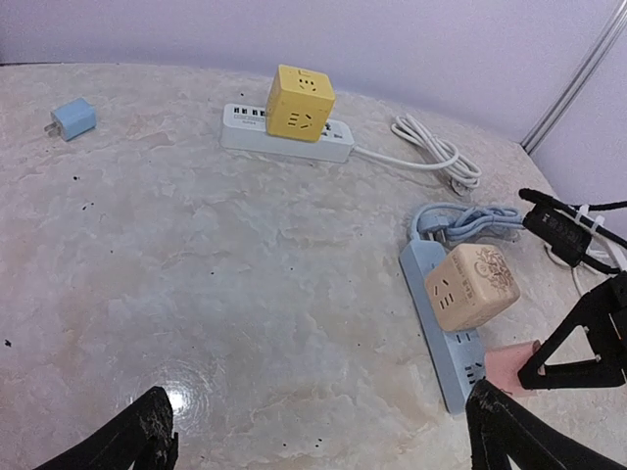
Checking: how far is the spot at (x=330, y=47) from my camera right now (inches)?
20.4 in.
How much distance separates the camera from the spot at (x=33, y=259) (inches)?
8.8 in.
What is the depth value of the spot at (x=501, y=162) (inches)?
24.1 in.
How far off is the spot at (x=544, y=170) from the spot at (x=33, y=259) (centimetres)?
100.1 cm.
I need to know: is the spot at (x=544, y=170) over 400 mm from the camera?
Yep.
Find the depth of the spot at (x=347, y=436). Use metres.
0.226 m.
